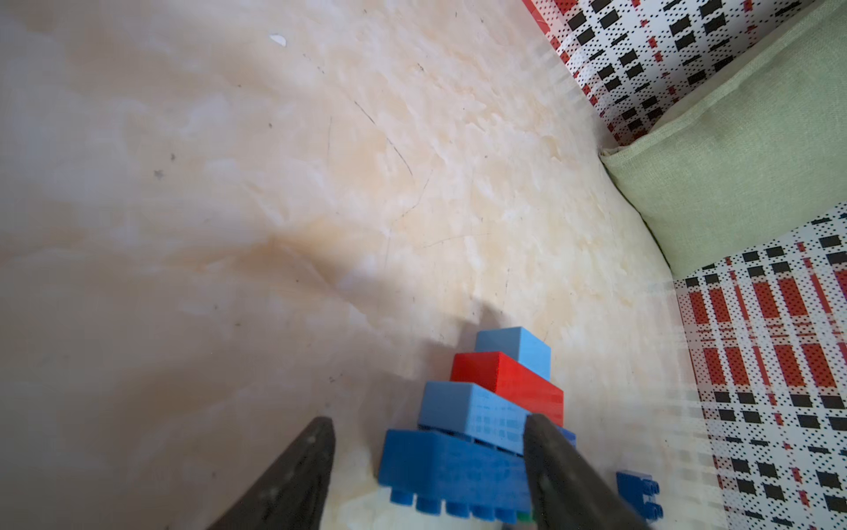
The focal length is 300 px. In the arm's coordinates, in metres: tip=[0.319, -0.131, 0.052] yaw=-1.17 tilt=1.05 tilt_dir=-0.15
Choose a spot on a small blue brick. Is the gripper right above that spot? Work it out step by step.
Small blue brick: pixel (463, 409)
Going straight down, the gripper lands at: (360, 420)
Error right in the image: about 0.033 m
Error up in the image: about 0.003 m
Image right, in the arm's axes = (cos(yaw), sin(yaw)) = (cos(-1.17), sin(-1.17)) = (0.390, -0.921)
Image up, in the arm's axes = (-sin(yaw), cos(yaw)) = (0.921, 0.390)
Move = error right * image right + error up * image up = 0.033 * (0.390, -0.921) + 0.003 * (0.921, 0.390) = (0.016, -0.029) m
New position = tip + move = (0.319, -0.131) + (0.016, -0.029) = (0.335, -0.160) m
Length of the move = sqrt(0.016^2 + (-0.029)^2) = 0.033 m
Lined up (within 0.02 m)? 0.033 >= 0.02, so no
